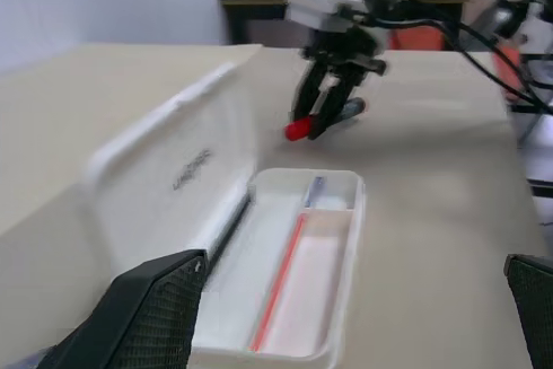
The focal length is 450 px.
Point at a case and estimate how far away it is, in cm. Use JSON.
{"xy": [173, 186], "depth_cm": 23.7}
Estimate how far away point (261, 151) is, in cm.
41.5
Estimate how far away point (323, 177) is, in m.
0.353
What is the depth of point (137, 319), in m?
0.067
